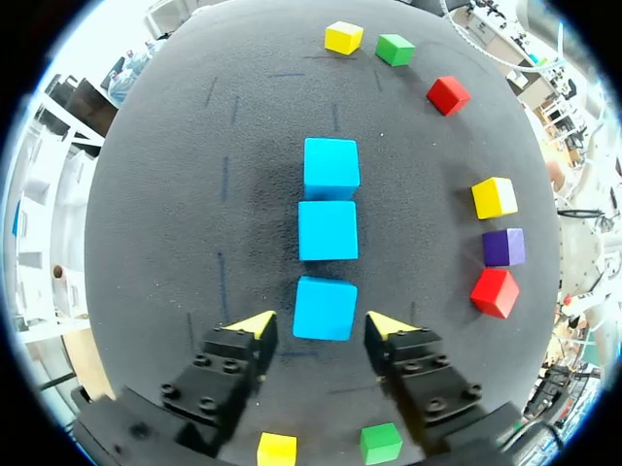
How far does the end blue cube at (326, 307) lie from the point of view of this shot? 9.9 cm
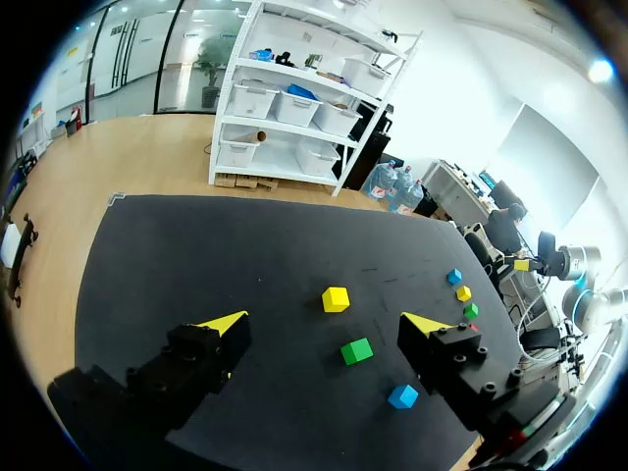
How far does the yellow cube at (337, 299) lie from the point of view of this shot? 29.8 cm
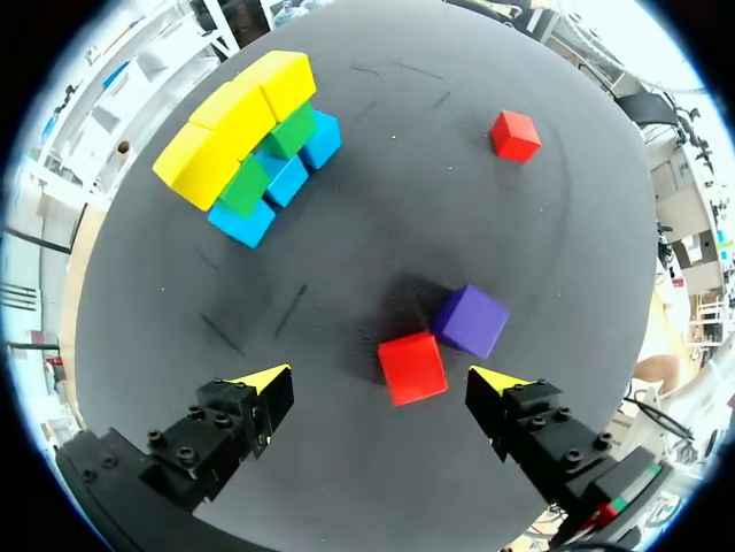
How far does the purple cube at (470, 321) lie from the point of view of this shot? 11.8 cm
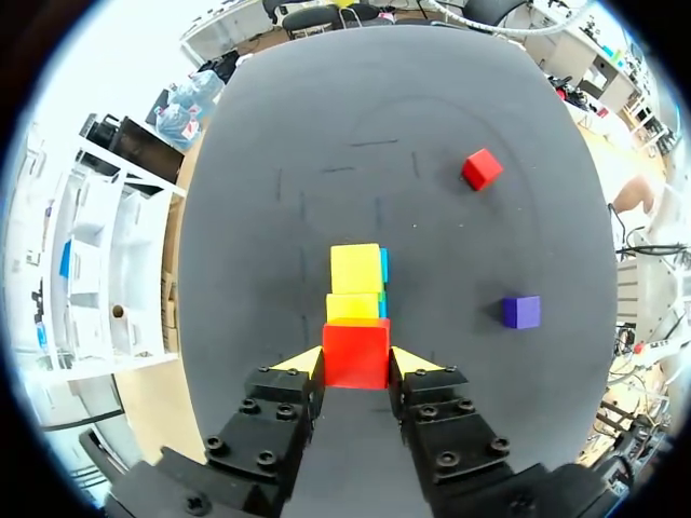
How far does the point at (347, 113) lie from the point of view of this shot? 25.6 cm
